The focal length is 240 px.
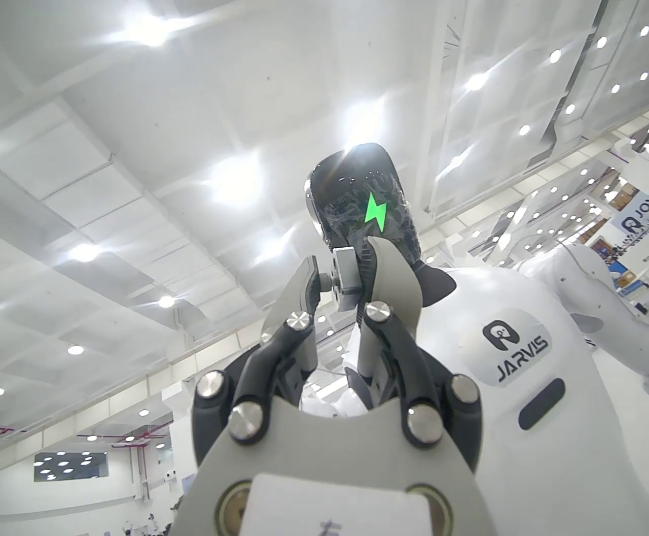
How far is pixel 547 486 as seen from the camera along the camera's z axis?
0.692 feet

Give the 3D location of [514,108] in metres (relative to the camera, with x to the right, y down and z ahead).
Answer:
(2.429, -1.950, 3.197)

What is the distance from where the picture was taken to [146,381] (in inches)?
155.94

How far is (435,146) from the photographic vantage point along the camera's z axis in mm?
3291

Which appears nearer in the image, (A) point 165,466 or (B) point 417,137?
(B) point 417,137

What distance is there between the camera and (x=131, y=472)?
4.432m

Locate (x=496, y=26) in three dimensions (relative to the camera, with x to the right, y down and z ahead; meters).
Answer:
(1.683, -2.364, 2.378)

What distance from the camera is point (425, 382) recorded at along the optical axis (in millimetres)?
66

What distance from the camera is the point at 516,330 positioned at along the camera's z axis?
0.255m

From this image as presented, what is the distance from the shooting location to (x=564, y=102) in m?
3.381

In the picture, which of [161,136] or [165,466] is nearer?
[161,136]

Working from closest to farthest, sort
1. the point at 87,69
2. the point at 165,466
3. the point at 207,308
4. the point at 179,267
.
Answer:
the point at 87,69
the point at 179,267
the point at 207,308
the point at 165,466

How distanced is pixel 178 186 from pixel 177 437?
4.289 m

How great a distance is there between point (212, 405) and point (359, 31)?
2.843 m

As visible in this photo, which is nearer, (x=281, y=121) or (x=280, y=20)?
(x=280, y=20)

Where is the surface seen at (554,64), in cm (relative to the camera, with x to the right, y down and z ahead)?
(276.6, -238.2, 286.0)

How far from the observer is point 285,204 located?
10.050ft

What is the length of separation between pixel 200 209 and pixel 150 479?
5871mm

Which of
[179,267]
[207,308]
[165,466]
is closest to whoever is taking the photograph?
[179,267]

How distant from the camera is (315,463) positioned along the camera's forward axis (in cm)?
5.1

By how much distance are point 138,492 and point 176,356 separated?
354.7 centimetres

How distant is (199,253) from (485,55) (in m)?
4.002

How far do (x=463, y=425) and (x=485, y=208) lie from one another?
503.8 centimetres
